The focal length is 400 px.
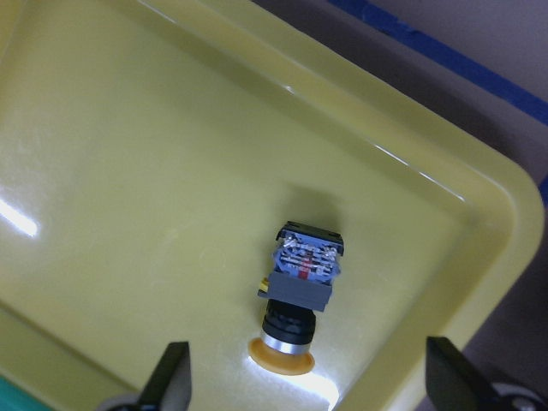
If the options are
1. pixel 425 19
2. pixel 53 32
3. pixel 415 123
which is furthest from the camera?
pixel 53 32

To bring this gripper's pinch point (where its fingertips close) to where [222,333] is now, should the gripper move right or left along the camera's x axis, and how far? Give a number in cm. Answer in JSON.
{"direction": "left", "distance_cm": 5.0}

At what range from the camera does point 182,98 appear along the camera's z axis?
0.267 meters

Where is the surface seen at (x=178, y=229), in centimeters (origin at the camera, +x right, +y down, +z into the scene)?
(-6.8, 1.7, 27.8)

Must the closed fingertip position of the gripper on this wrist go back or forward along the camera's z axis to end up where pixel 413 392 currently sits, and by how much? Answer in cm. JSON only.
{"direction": "forward", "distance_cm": 7.0}

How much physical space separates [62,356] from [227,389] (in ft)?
0.406

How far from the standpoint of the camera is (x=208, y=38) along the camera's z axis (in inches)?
10.19

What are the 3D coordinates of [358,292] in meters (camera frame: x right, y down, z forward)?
(0.055, 0.058, 0.264)

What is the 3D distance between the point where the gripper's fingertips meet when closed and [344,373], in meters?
0.131

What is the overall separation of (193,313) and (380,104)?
0.188 m

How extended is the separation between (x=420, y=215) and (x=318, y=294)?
8.3 cm

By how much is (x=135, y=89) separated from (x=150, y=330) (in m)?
0.171

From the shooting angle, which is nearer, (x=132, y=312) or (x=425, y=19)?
(x=425, y=19)

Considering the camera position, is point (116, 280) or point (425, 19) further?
point (116, 280)

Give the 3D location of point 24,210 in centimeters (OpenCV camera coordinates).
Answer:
(-18.4, 0.3, 29.1)

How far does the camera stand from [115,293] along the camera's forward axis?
288 millimetres

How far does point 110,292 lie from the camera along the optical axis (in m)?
0.288

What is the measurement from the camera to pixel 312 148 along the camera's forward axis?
0.858 ft

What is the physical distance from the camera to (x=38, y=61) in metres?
0.274

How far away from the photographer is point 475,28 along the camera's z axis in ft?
0.813

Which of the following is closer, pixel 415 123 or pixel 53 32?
pixel 415 123

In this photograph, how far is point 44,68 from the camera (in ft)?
0.900

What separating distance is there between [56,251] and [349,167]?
219 millimetres

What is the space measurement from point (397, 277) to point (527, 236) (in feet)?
0.259

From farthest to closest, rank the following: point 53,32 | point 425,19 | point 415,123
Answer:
point 53,32 > point 425,19 > point 415,123

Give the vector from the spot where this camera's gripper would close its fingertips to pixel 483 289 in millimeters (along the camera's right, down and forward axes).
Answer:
(102, -11, 58)

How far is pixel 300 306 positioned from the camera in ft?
0.781
